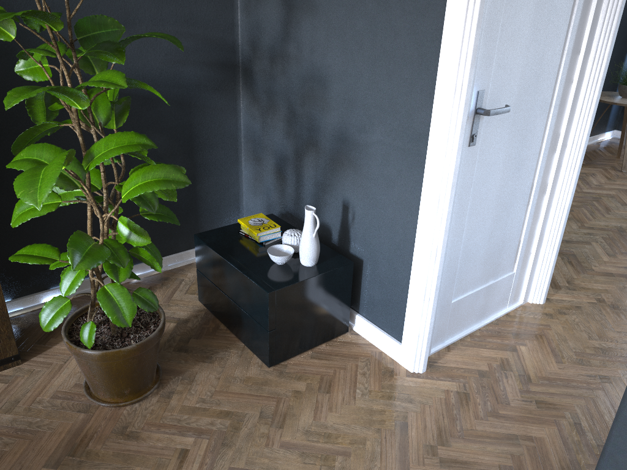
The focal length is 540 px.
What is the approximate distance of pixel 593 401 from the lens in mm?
2236

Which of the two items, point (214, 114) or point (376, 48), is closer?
point (376, 48)

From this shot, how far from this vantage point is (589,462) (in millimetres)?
1950

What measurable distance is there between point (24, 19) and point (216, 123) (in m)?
1.05

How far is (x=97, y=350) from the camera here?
6.35 ft

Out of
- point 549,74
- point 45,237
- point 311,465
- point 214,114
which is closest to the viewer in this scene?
point 311,465

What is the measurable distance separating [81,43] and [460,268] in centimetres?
176

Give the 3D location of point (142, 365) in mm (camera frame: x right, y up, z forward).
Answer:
(-650, -463, 2069)

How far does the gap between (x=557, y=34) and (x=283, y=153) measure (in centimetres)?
134

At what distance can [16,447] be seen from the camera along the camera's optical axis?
192 centimetres

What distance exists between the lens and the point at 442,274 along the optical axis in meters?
2.27

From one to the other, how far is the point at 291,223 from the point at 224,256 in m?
0.56

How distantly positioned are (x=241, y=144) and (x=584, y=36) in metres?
1.77

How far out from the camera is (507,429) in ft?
6.81

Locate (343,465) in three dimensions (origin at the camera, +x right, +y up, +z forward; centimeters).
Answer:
(10, -78, 190)

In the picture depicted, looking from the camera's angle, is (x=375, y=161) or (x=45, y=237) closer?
(x=375, y=161)

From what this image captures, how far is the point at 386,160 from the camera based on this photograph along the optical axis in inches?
86.7

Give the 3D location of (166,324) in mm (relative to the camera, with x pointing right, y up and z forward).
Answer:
(-709, -387, 2614)

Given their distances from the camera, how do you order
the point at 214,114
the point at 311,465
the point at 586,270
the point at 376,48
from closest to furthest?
the point at 311,465 → the point at 376,48 → the point at 214,114 → the point at 586,270

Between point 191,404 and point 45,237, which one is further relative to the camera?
point 45,237

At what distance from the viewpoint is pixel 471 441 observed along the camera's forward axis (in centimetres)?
202

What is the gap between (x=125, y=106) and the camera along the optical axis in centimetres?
205

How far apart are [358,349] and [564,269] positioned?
5.01 ft
